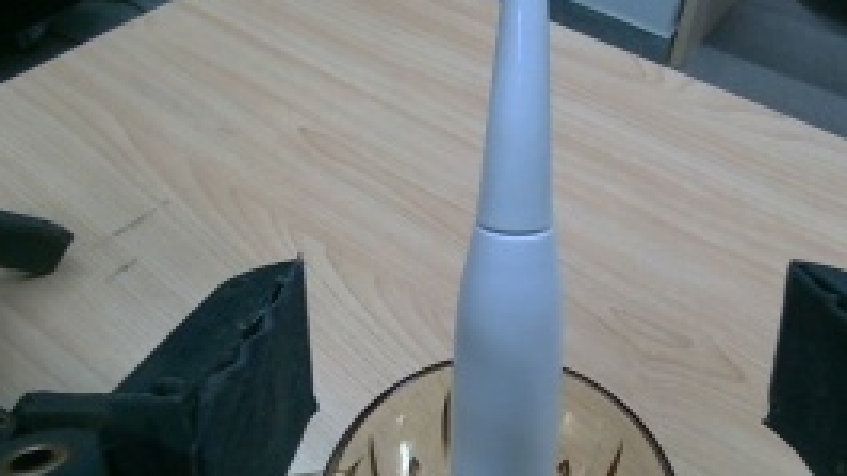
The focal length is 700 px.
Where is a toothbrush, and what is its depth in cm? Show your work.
Pixel: (506, 346)
Opposite edges: (468, 257), (557, 261)
Size in pixels = √((557 − 468)² + (261 − 257)²) = 89 px
Physical size ≈ 1.8 cm
Depth = focal length × physical size / size in pixels = 700 × 1.8 / 89 = 14.2 cm
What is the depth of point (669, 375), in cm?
28.5
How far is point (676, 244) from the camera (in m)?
0.333
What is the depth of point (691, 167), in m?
0.371
